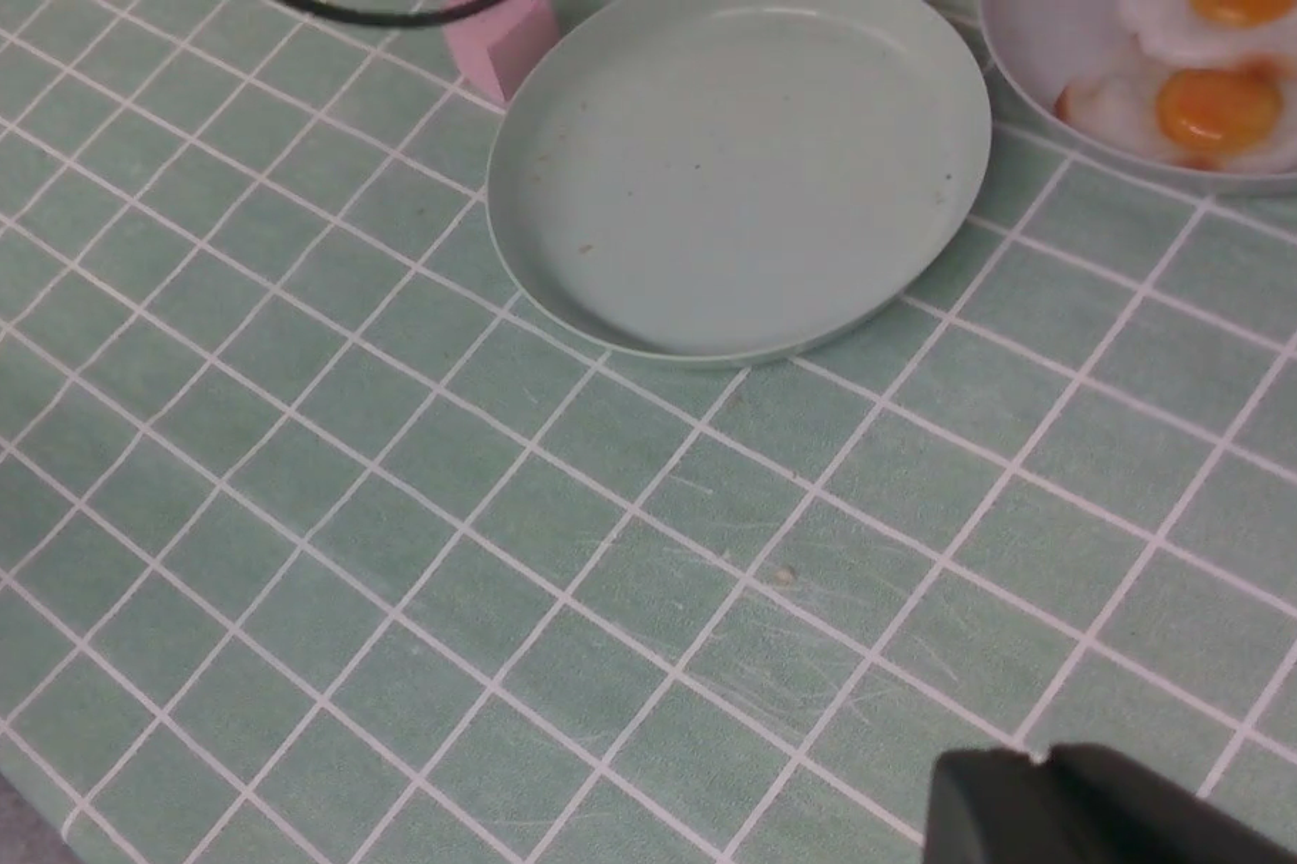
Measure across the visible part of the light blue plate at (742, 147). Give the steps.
Actual size: about 18.8 cm
Edge pixels: (489, 183), (980, 183)
Apparent size = 980 - 489 = 491 px
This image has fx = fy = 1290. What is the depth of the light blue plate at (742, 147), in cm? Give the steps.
Distance from the camera = focal length * actual size / apparent size = 1290 * 18.8 / 491 = 49.4 cm
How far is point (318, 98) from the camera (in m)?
0.598
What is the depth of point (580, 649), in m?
0.441
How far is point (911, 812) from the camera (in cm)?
38.8
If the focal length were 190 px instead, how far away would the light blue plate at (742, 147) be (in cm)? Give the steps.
Distance from the camera = focal length * actual size / apparent size = 190 * 18.8 / 491 = 7.3 cm
